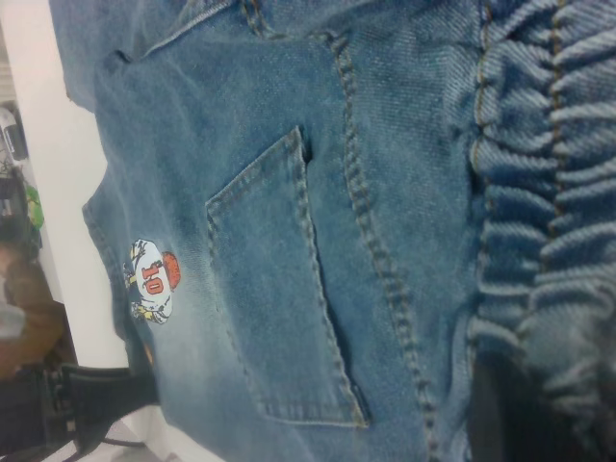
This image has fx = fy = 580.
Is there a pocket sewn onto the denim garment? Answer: Yes, a patch pocket is sewn onto it.
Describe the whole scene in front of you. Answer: A blue denim garment fills most of your view, with its gathered waistband along the right side and a stitched pocket near the middle. A colorful printed design sits to the left of the pocket, and the garment lies on a white surface. Black gripper-like parts show at the lower left, with a blurry, cluttered background beyond the surface's edge.
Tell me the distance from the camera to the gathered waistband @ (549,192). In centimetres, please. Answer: In camera coordinates, the gathered waistband @ (549,192) has a depth of 11.9 centimeters.
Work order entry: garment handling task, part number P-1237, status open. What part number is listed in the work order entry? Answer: The part number listed is P-1237.
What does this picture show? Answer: It shows a pair of blue denim pants with an elastic waistband, a patch pocket and a small printed design, lying on a white surface.
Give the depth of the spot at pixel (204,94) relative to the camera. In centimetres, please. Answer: The camera is separated from the spot at pixel (204,94) by 24.1 centimeters.
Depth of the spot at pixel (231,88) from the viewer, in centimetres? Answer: The depth of the spot at pixel (231,88) is 22.1 centimeters.
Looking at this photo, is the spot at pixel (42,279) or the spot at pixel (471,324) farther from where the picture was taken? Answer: When the spot at pixel (42,279) and the spot at pixel (471,324) are compared by camera distance, the farther is the spot at pixel (42,279).
